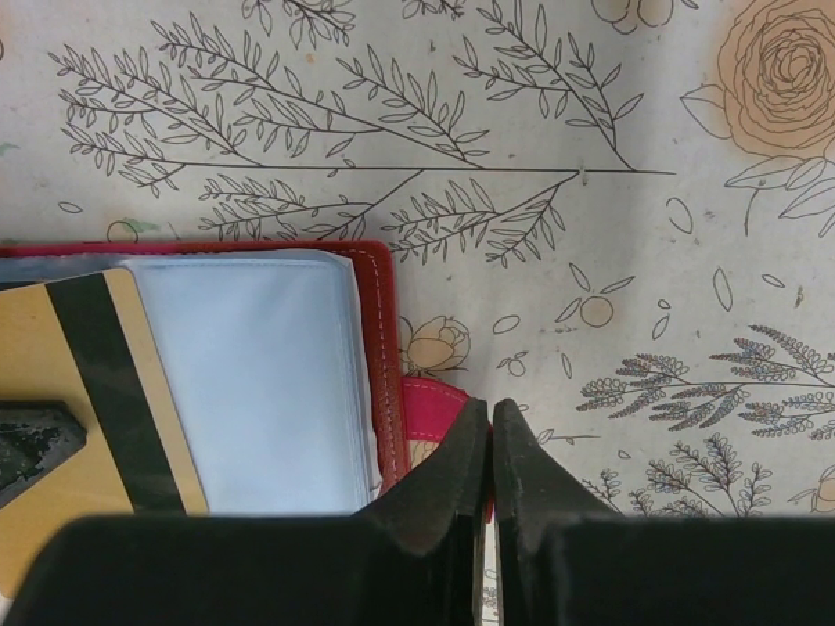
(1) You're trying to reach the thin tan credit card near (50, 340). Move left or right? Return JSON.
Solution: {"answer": "left"}
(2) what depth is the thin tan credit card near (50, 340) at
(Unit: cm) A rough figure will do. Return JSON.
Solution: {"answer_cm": 15}
